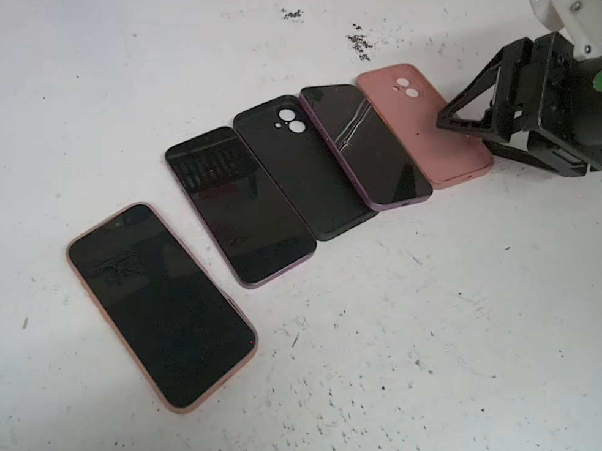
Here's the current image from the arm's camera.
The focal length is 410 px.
> If you nudge a selection box from the rimmed phone at (x=161, y=306) to the dark phone at (x=367, y=153) on this image using arrow keys, do you press right or left?
[a] left
[b] right
b
> If crop_x is updated from the dark phone at (x=367, y=153)'s center x to the rimmed phone at (x=161, y=306)'s center x, does the crop move toward the left or right?
[a] right
[b] left
b
> If the screen darkens row by row starting at the bottom, which of the rimmed phone at (x=161, y=306) or the dark phone at (x=367, y=153) goes dark first?
[a] the rimmed phone
[b] the dark phone
a
